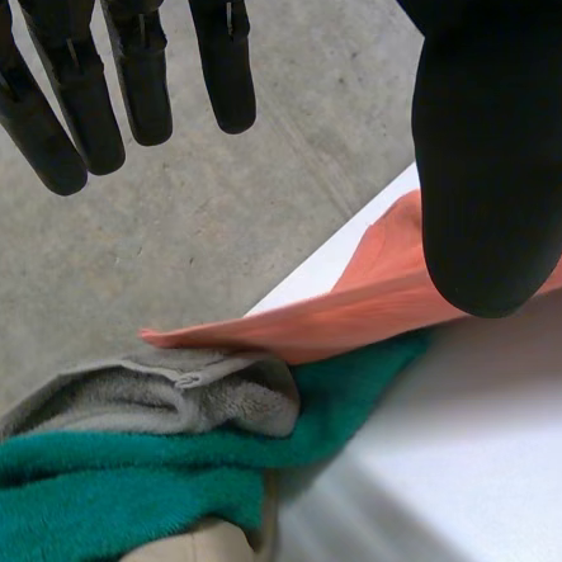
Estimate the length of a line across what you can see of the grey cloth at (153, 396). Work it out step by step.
Physical span ≈ 18.7 cm
Opposite edges: (14, 406), (294, 386)
Span in pixels = √((294 - 14)² + (406 - 386)²) = 281 px
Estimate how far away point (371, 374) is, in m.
0.326
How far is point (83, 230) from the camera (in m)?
0.591
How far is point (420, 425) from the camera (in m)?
0.293
